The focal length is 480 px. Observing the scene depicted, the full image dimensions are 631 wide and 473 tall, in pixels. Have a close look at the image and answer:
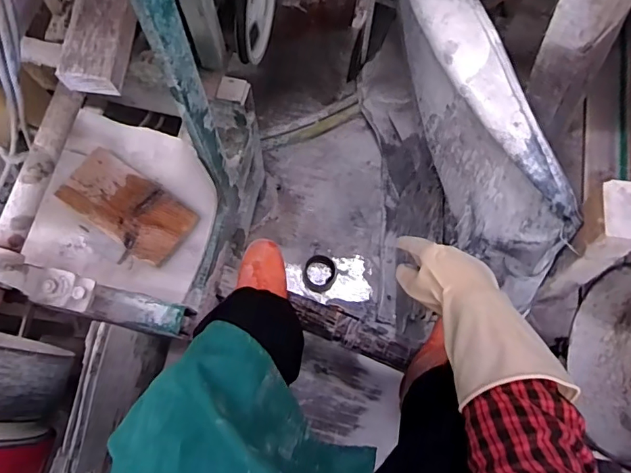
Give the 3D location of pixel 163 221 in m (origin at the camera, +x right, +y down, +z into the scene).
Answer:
(-0.265, -0.027, 0.831)

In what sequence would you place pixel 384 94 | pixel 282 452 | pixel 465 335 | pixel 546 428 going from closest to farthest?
1. pixel 546 428
2. pixel 465 335
3. pixel 282 452
4. pixel 384 94

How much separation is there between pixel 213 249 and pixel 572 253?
1.914 ft

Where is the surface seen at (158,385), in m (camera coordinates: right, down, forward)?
(-0.167, 0.158, 0.503)

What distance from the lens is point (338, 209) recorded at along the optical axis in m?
1.301

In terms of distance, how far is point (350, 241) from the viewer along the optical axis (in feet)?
4.185

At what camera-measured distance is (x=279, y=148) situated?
52.09 inches

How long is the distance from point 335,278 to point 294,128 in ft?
1.430

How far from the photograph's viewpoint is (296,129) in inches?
52.27

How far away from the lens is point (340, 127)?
1.358 metres

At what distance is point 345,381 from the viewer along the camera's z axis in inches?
45.60

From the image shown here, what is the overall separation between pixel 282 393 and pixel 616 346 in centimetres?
55.6

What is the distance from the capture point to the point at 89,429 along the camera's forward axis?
615 mm

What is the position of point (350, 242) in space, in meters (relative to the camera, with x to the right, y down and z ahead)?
(0.094, 0.015, 1.276)

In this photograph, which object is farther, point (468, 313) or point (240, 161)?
point (240, 161)

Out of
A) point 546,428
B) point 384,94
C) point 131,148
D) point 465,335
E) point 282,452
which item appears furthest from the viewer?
point 384,94

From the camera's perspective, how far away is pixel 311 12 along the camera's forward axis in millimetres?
1369

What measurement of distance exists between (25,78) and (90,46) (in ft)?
0.901

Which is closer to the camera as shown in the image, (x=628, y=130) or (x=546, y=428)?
(x=546, y=428)

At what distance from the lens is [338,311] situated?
0.911 m

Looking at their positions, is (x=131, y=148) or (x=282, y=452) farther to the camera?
(x=131, y=148)

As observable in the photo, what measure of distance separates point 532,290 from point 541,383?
363mm

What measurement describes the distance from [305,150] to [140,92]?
52.5 cm
